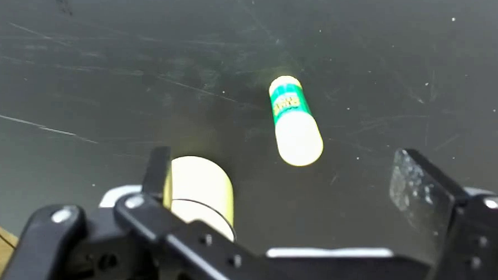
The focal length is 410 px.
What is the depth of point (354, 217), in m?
0.443
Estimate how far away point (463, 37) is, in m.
0.356
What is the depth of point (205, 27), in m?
0.371
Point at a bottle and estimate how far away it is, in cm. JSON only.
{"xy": [299, 141], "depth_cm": 28.8}
